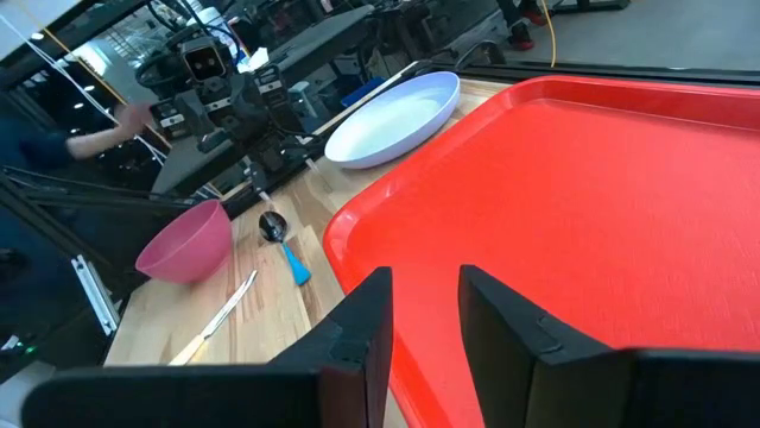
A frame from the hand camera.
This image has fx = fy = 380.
Ignoring left-right and up-down, how far ahead of the fingers along the approach axis is the handle at (302,274)? Round it. -> 31 cm
tool tip to the red tray at (584,189), distance please
Round it. -> 28 cm
Side offset from my fingertips to the handle at (302,274)? Round it. -> left by 12 cm
